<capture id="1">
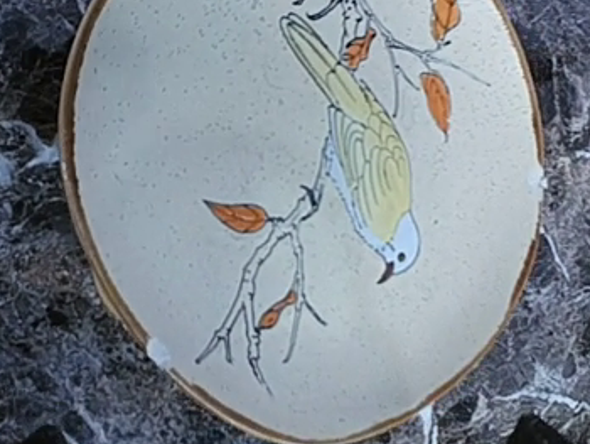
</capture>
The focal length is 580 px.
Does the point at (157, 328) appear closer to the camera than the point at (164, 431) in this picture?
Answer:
yep
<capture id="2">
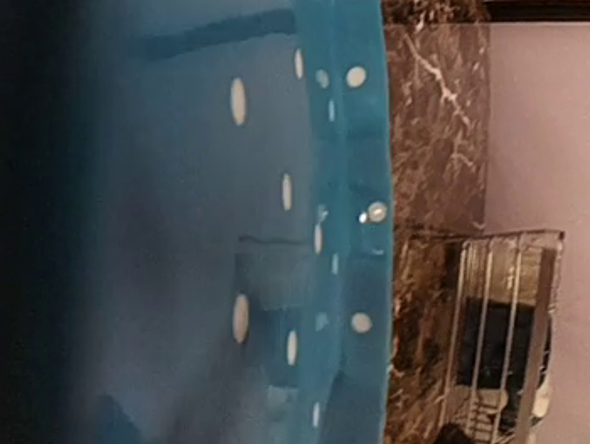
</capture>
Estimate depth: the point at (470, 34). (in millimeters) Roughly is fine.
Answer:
613 millimeters
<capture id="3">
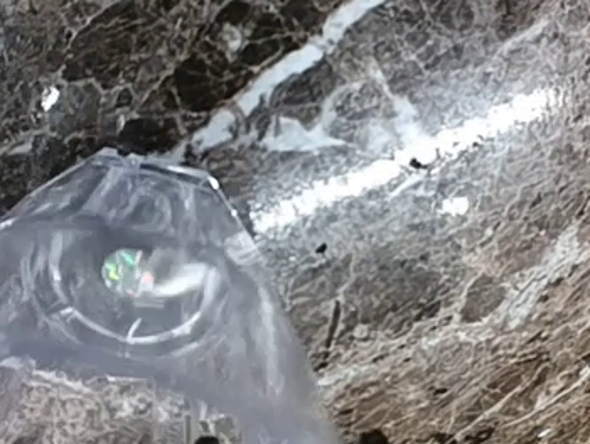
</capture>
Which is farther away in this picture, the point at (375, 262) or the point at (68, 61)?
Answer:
the point at (375, 262)
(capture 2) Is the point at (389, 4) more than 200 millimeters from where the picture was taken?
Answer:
yep
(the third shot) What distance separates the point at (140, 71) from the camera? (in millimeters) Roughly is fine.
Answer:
128 millimeters
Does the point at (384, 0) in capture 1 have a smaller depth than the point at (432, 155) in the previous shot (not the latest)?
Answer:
yep
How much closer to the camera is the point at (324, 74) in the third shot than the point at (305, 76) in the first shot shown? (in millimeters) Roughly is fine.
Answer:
57 millimeters
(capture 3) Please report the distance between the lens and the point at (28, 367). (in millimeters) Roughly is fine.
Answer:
145 millimeters
